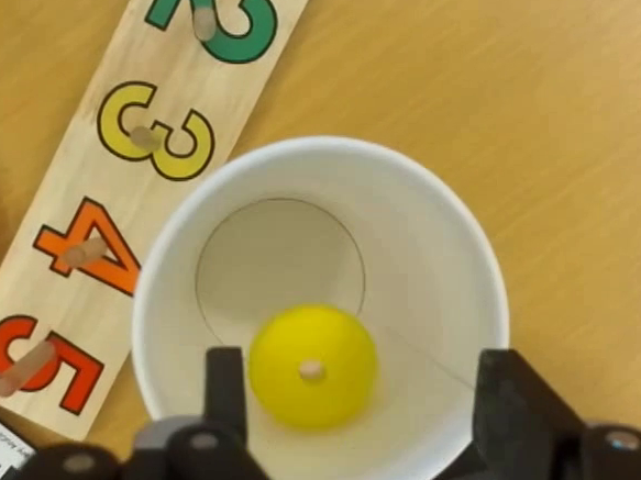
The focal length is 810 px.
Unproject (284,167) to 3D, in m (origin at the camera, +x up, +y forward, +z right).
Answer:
(0.018, 0.200, -0.009)

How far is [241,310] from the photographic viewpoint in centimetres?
28.5

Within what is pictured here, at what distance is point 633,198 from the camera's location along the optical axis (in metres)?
0.309

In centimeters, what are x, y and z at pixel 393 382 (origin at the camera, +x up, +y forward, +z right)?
(-4.1, 23.1, 2.0)

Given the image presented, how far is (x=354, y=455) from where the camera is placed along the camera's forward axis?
0.683 ft

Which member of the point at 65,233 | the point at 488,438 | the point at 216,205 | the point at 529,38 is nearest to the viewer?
the point at 488,438

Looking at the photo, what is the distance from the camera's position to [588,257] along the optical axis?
1.010ft

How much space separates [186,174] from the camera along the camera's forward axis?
0.274m

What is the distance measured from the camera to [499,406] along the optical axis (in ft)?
0.522

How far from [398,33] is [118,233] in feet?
0.395

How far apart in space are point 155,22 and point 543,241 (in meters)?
0.158

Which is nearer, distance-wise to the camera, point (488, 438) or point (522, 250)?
point (488, 438)

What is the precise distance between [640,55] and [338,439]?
18.2 centimetres

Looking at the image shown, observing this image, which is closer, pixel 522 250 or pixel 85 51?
pixel 85 51

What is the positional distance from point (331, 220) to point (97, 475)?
184 millimetres

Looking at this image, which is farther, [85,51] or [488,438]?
[85,51]

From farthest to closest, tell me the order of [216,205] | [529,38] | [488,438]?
[529,38] > [216,205] > [488,438]

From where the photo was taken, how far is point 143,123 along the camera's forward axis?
0.271 metres

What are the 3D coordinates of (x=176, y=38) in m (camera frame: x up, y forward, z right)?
(0.068, 0.271, -0.049)

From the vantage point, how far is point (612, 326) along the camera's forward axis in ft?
1.020

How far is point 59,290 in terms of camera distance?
271 millimetres

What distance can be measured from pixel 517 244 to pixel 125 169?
0.469 ft
